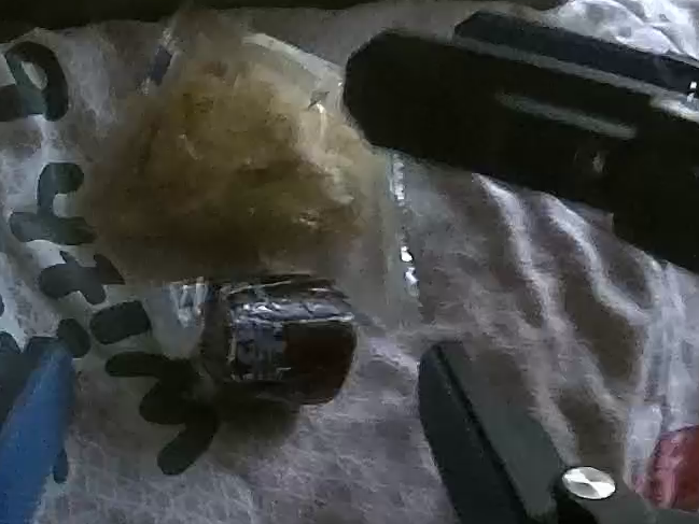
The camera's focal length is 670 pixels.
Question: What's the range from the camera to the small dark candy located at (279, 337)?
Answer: 4.7 inches

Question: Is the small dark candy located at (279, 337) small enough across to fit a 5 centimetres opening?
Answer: yes

